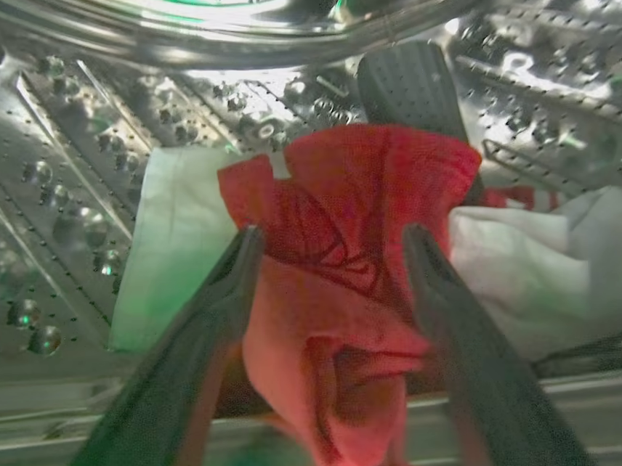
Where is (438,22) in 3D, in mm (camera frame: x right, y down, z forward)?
(102, -171, 272)

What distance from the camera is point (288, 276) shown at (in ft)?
0.413

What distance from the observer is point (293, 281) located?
0.125 metres

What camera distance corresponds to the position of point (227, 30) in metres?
0.280

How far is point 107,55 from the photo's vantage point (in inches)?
9.98

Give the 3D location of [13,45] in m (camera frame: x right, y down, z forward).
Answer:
(-0.184, -0.116, 0.219)

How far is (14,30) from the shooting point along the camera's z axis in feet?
0.725

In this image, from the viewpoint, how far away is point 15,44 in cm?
22.0

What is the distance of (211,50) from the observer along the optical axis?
277mm

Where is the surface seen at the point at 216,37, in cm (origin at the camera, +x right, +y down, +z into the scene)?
(-7.5, -15.4, 27.8)

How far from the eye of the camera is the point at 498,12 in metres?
0.247

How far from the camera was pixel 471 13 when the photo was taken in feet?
0.852
